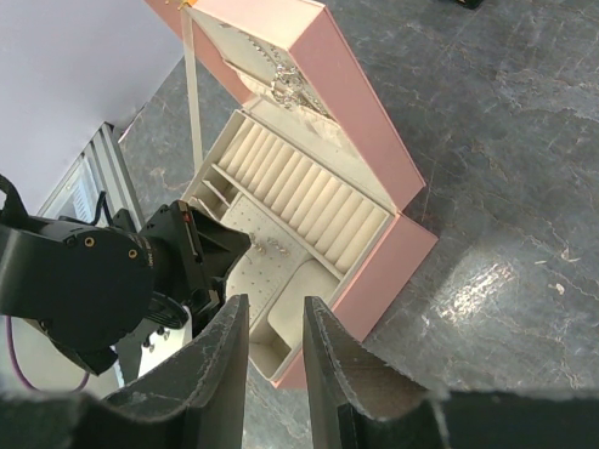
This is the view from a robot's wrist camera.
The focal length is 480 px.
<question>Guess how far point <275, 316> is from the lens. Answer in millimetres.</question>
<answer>404mm</answer>
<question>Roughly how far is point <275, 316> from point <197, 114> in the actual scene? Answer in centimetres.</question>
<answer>21.1cm</answer>
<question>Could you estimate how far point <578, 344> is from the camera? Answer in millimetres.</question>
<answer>332mm</answer>
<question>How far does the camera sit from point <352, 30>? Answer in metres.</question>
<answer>0.540m</answer>
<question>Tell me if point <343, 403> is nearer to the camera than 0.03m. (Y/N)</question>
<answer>N</answer>
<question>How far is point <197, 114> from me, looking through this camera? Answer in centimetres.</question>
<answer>46.5cm</answer>
